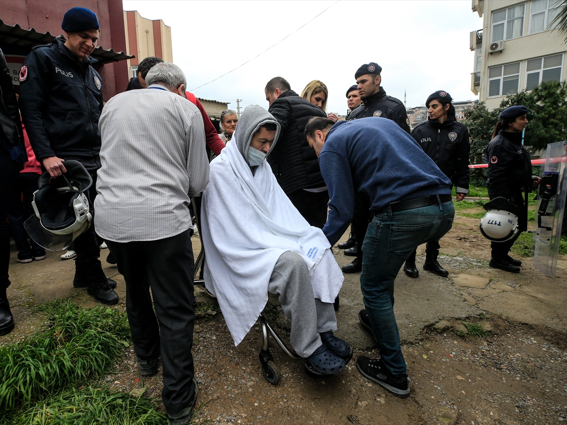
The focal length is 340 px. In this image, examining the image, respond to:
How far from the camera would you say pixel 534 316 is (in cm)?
297

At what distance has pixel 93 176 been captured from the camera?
2.75 meters

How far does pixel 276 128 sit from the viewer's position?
235cm

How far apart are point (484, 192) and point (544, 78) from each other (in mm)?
11779

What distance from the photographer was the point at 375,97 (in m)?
3.62

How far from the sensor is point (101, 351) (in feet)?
6.91

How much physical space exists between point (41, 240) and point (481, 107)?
16.4 meters

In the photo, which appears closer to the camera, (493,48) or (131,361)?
(131,361)

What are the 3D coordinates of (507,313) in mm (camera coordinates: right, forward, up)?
(1962, 3005, -886)

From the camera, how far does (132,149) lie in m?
1.60

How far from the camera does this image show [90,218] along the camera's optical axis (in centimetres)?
229

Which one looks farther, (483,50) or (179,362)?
(483,50)

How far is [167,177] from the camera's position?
1.65 metres

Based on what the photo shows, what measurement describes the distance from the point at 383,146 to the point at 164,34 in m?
21.9

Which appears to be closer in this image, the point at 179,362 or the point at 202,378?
the point at 179,362

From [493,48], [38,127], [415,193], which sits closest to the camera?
[415,193]

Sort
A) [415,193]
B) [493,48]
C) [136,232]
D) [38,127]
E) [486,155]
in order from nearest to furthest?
[136,232]
[415,193]
[38,127]
[486,155]
[493,48]

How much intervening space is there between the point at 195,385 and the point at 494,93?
2208cm

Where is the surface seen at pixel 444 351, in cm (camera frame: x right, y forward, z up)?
(116, 247, -100)

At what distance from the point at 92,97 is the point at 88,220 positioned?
1.08 m

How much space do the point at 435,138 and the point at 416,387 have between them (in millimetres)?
2784

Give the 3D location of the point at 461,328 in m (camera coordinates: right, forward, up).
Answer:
(1.43, 2.75, -0.93)

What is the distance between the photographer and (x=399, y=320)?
9.17 ft
